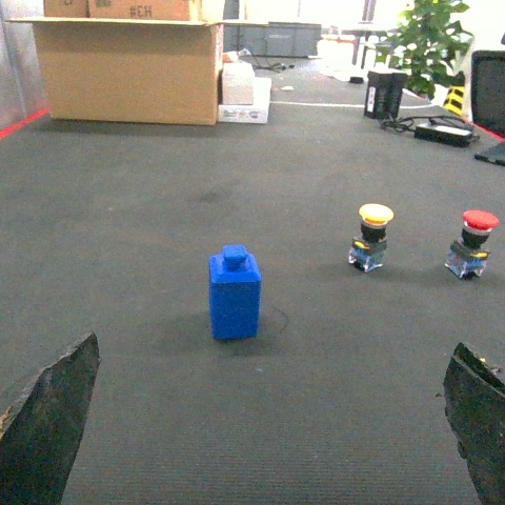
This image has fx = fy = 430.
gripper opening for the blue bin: 0.047 m
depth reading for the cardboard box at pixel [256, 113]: 1.180 m
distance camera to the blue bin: 0.389 m
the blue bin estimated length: 0.092 m
